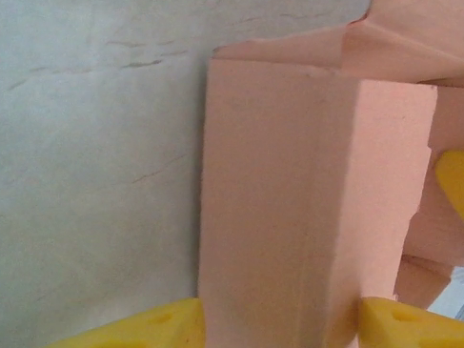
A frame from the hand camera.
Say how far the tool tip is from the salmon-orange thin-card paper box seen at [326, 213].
about 0.032m
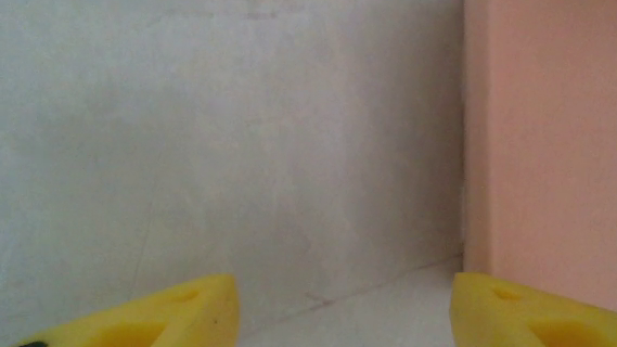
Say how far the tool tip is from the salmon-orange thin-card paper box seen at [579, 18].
about 0.083m
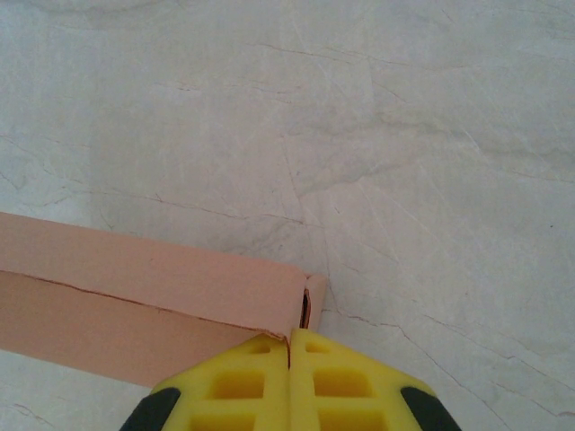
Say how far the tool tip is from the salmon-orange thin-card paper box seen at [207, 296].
about 0.026m
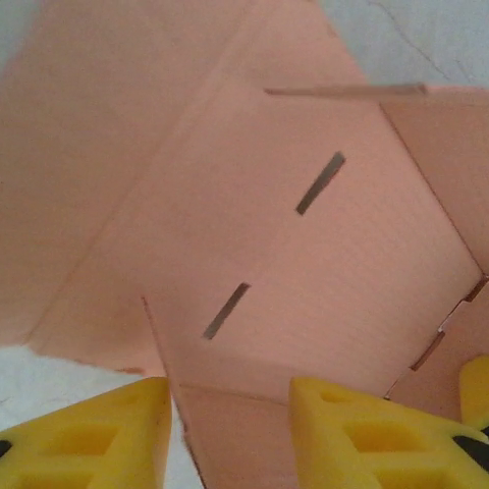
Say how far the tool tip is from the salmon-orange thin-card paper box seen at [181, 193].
about 0.056m
